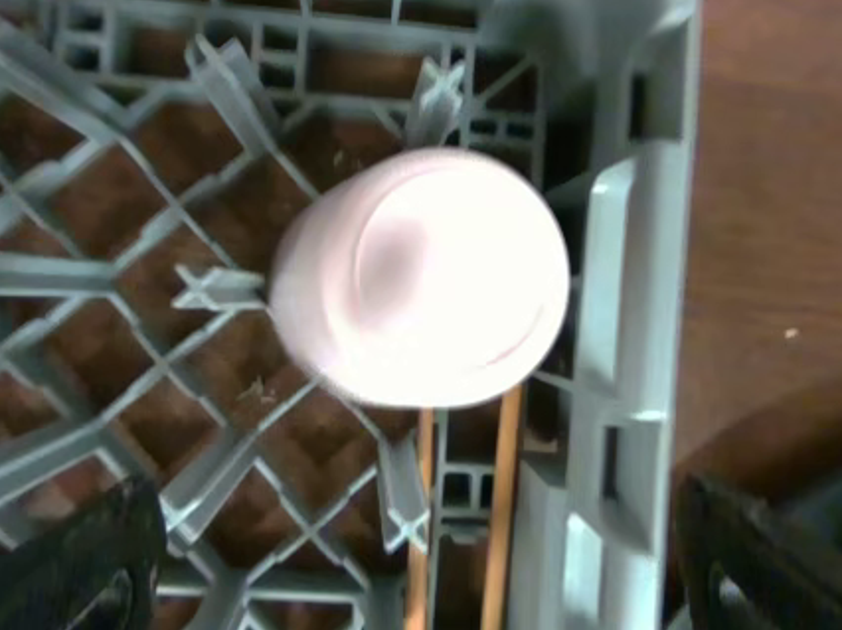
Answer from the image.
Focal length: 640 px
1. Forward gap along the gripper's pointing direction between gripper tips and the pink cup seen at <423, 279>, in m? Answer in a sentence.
The pink cup seen at <423, 279> lies ahead of the gripper tips, along the gripper axis, by 0.052m.
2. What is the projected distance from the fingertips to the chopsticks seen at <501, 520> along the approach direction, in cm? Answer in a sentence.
Counting only the direction the gripper points, the chopsticks seen at <501, 520> is ahead of the jaw tips by 9.0cm.
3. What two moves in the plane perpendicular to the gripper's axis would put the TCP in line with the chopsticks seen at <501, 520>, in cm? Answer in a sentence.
To line the gripper up with the chopsticks seen at <501, 520> in its own frame, it should move 2.7cm to the right and 9.9cm down.
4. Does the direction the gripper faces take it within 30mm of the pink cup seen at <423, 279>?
yes
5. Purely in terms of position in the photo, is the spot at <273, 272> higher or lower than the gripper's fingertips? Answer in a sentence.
The spot at <273, 272> is higher in the photo.
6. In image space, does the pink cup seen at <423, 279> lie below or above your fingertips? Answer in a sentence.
In the photo, the pink cup seen at <423, 279> is above the fingertips.
